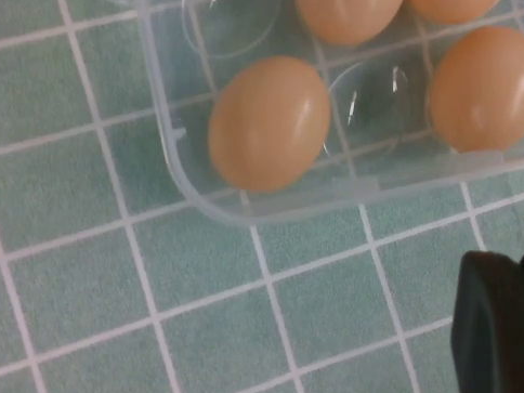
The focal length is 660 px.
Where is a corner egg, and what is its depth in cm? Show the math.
Location: (271, 123)
Edges: (269, 57), (269, 191)
Span in pixels = 191 − 57 = 134 px
Actual span ≈ 5.0 cm
Distance from the camera = focal length × actual span ÷ span in pixels = 660 × 5.0 ÷ 134 = 24.6 cm
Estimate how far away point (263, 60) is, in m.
0.252
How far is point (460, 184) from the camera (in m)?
0.292
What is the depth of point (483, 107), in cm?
25.1
